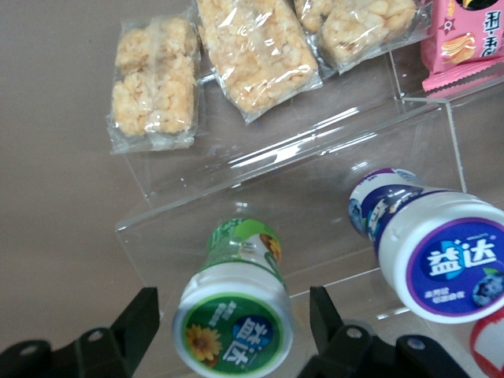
Distance from the claw tips to the green gum is estimated at 25 mm.
The vertical component of the blue-lidded bottle's offset from the gripper axis, in the wrist image, is 38 mm up.
In the left-right direction, the blue-lidded bottle is displaced from the claw by 78 mm to the right.
